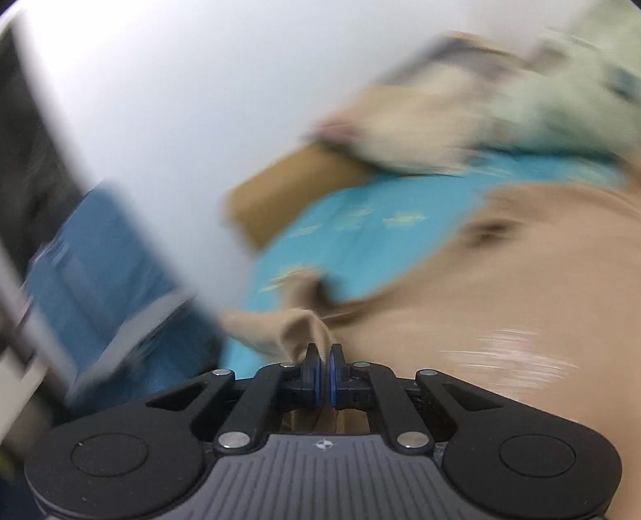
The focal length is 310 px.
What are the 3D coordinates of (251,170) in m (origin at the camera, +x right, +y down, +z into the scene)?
(-0.219, -0.285, 0.924)

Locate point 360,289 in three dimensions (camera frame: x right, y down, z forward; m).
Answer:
(0.045, 0.032, 0.339)

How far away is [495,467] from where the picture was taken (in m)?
0.04

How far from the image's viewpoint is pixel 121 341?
2.008 feet

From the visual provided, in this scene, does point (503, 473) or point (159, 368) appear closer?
point (503, 473)

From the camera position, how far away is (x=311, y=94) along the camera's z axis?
847mm

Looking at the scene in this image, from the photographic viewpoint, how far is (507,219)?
0.26m

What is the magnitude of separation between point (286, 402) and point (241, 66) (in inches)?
39.46

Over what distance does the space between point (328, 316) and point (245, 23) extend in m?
0.99

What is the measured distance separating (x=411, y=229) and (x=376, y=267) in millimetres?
89

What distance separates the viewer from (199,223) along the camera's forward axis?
97.7 centimetres

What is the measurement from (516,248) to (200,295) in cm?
105.5

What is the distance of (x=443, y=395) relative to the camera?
0.247 feet

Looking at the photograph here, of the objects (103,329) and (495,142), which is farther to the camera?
(103,329)

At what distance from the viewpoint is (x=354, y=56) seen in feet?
2.65

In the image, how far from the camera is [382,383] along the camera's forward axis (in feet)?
0.29

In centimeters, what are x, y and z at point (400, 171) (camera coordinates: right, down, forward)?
(18.2, -20.3, 65.9)

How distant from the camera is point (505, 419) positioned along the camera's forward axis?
0.06 meters

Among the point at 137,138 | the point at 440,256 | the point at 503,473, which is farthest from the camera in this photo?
the point at 137,138

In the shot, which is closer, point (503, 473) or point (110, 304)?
point (503, 473)

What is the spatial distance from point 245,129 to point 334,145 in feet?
1.01

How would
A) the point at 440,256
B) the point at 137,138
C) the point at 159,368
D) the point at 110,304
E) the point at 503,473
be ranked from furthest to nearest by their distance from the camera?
the point at 110,304 → the point at 137,138 → the point at 159,368 → the point at 440,256 → the point at 503,473

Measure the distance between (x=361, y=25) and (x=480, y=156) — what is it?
634 millimetres
